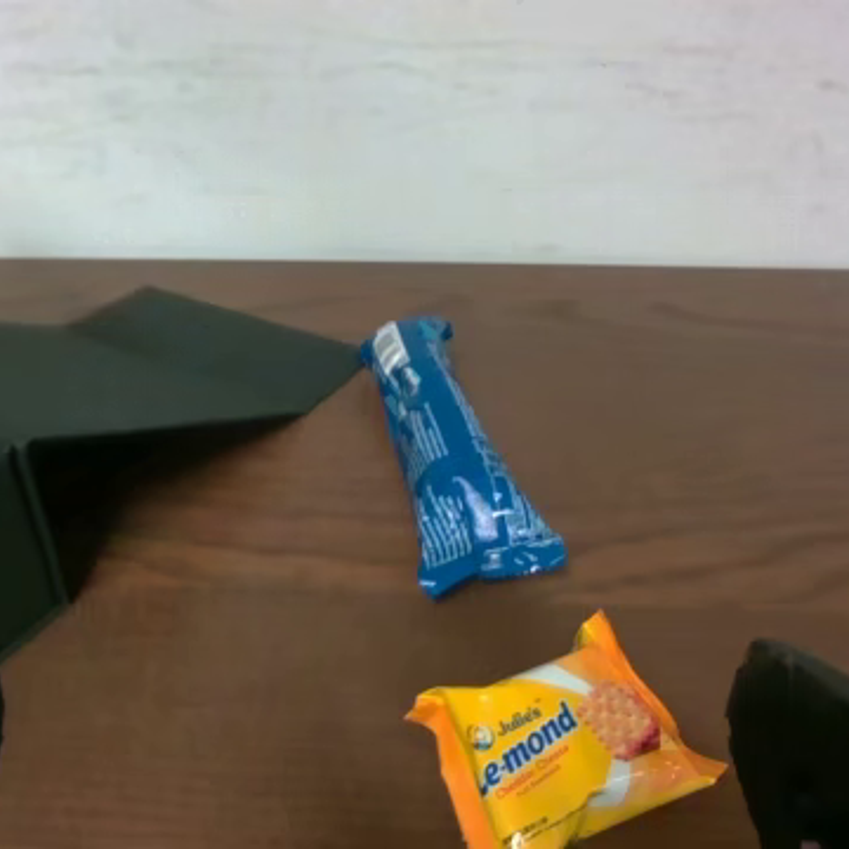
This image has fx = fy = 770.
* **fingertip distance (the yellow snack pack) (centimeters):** 16.5
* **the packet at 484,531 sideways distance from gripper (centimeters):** right 5.0
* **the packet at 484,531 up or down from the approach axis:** down
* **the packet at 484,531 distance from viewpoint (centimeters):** 30.0
